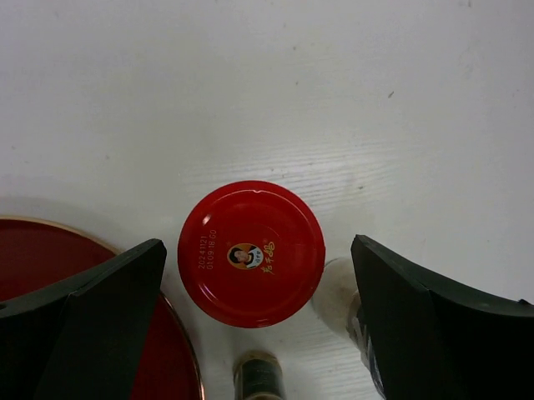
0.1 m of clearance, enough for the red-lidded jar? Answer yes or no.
Yes

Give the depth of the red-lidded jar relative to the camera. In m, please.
I'd estimate 0.144 m.

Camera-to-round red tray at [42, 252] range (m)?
Roughly 0.260 m from the viewpoint.

